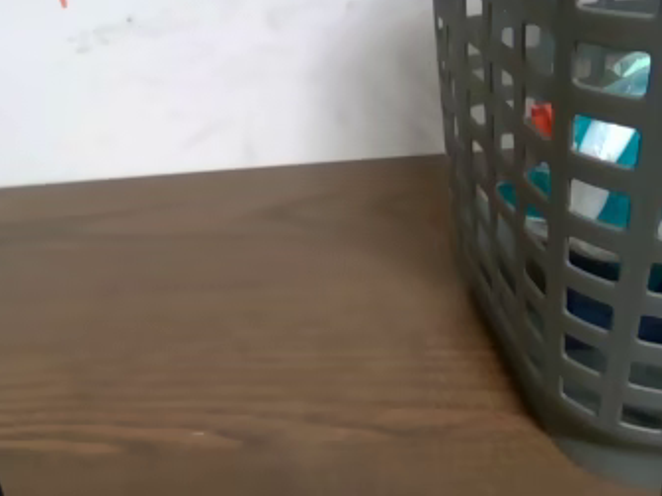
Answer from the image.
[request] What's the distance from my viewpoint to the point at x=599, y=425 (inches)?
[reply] 10.6
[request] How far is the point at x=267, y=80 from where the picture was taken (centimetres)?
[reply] 59.3
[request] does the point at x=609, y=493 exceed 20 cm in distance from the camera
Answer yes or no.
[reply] yes
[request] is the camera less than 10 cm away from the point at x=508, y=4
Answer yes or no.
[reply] no
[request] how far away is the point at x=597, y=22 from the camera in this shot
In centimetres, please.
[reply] 18.7
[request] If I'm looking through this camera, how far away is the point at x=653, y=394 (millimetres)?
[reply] 245
